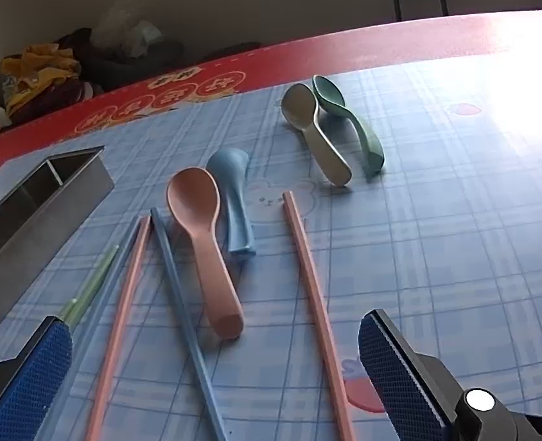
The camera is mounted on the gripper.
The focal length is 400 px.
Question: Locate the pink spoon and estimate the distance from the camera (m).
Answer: [203, 234], 0.231 meters

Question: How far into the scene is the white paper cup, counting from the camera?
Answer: I can't find the white paper cup in this picture.

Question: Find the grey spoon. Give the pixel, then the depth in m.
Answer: [315, 135], 0.288 meters

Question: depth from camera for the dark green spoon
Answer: 0.264 meters.

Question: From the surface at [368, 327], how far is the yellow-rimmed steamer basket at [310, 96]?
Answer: I can't see the yellow-rimmed steamer basket here.

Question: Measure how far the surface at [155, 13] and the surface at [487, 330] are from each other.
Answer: 1.412 meters.

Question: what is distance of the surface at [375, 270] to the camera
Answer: 0.201 meters.

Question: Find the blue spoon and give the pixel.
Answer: [235, 202]

